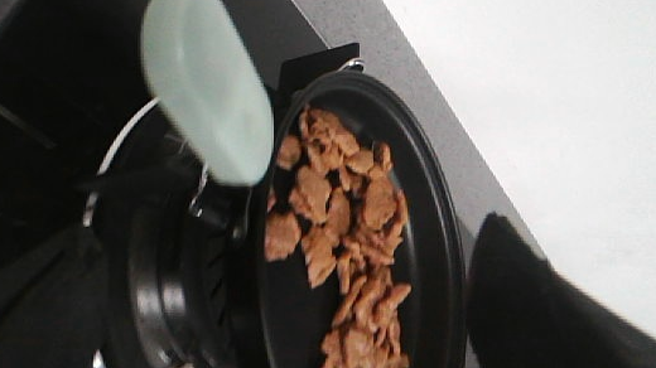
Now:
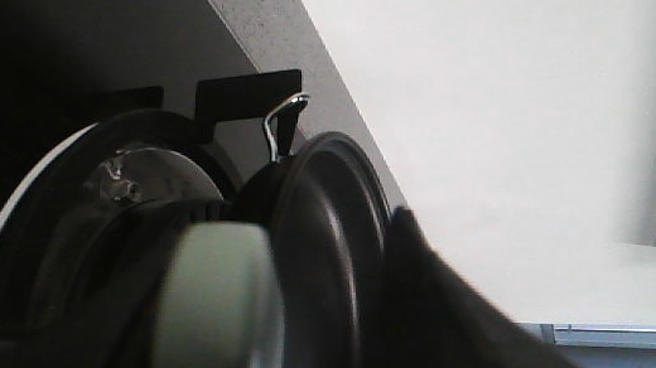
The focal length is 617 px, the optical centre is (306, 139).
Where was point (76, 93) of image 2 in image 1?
hidden
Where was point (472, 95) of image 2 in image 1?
[573, 104]
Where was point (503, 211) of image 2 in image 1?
[636, 239]
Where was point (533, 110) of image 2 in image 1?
[641, 118]
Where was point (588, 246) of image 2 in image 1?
out of view
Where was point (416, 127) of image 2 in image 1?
[524, 144]
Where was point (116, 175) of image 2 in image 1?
moved
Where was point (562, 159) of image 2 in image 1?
out of view
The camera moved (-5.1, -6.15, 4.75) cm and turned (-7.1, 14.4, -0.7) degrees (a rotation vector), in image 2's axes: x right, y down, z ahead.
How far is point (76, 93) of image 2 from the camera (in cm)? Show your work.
In image 1: hidden, so can't triangulate
Depth by eye ≈ 23.2 cm
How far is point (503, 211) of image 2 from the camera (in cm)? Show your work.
In image 1: (636, 239)
Lens distortion: small
Corrected for the turn = (636, 239) rotated by (7.1, -14.4, 0.7) degrees = (454, 158)
Disparity in y = 158 − 211 = -53 px
Pixels from centre = 158 − 139 = 19 px
Depth = (focal length × move down − pixels from centre × move ahead) / disparity = (617 × (-6.15) − 19 × 4.75) / (-53) = (-3794.55 − 90.25) / (-53) = -3884.8 / (-53) = 73.3 cm
